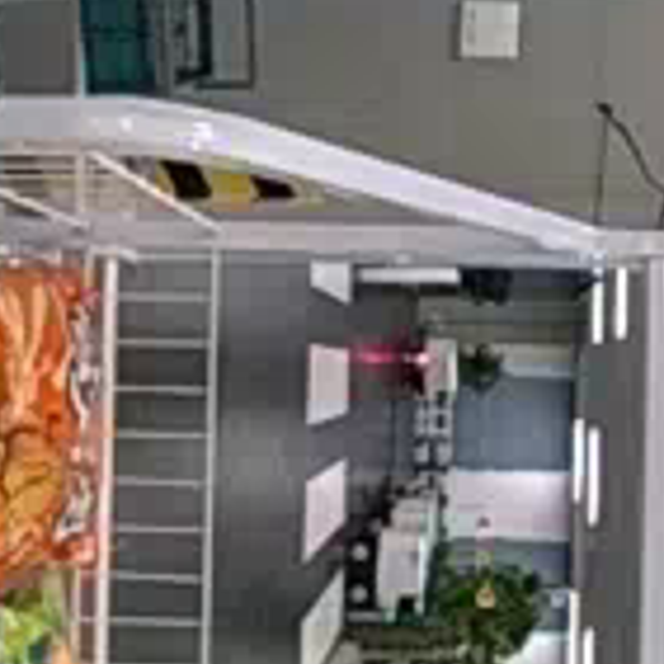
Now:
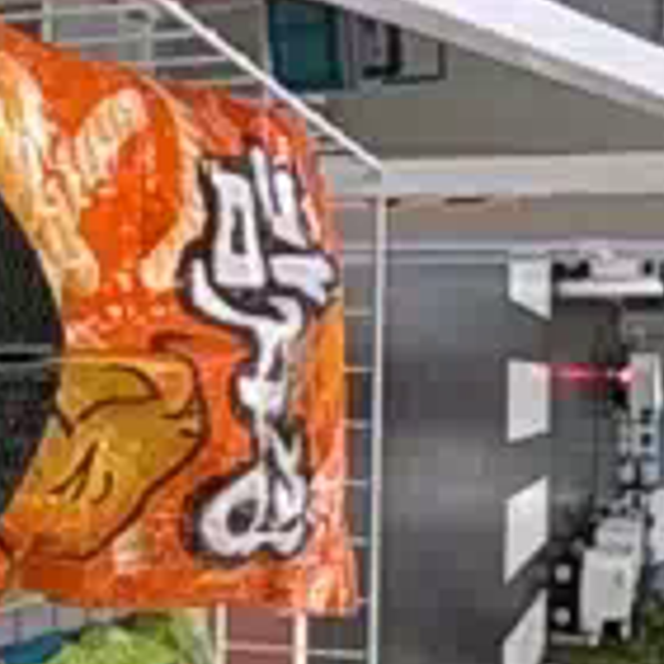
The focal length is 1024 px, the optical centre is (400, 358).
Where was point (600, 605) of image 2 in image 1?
[395, 582]
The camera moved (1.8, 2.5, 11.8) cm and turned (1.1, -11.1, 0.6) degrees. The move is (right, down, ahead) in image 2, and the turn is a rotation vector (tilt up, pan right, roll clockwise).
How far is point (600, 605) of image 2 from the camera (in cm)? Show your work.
Same point in image 1: (395, 582)
Lens distortion: small
With the camera's turn undone = (395, 582) rotated by (-1.1, 11.1, -0.6) degrees = (599, 606)
Disparity in x = 599 − 600 = -1 px, too small to triangulate
Estimated depth ≈ 856.6 cm
